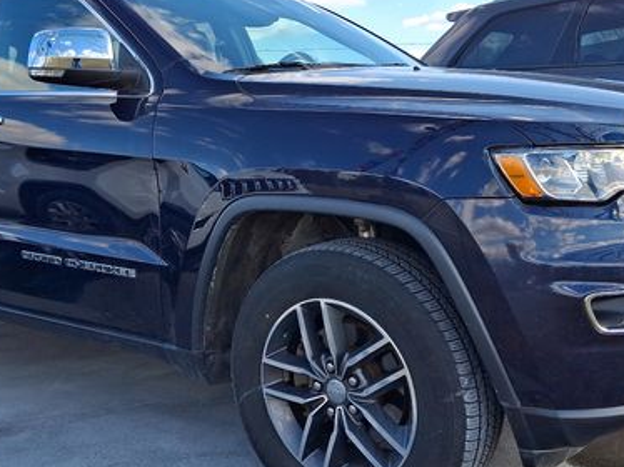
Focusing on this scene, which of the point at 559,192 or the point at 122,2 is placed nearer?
the point at 559,192

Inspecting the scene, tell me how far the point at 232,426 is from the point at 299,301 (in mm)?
1167

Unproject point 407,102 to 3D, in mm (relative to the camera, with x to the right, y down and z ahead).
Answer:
(284, -389, 2702)

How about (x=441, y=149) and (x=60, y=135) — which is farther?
(x=60, y=135)

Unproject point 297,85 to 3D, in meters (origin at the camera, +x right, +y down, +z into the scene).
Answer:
(-0.05, -0.48, 2.94)

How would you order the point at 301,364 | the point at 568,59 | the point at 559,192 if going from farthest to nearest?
1. the point at 568,59
2. the point at 301,364
3. the point at 559,192

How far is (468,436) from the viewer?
2.53m

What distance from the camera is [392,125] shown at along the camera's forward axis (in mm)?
2605

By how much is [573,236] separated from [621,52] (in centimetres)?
351

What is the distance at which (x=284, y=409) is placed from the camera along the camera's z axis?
2.96m

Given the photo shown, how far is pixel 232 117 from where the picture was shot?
9.70 feet

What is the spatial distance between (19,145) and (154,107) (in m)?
0.75

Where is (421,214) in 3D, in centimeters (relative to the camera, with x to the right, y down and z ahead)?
(30, -5, 252)

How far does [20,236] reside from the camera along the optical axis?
11.8 feet

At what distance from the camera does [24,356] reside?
4923 millimetres

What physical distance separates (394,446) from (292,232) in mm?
824

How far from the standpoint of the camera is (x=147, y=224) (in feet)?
10.3

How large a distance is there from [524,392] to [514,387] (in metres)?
0.03

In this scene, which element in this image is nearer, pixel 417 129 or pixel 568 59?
pixel 417 129

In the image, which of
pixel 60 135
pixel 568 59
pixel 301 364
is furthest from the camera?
pixel 568 59

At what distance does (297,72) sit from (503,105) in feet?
3.15

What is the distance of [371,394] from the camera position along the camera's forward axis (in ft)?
8.99

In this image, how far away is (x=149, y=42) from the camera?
10.8 feet
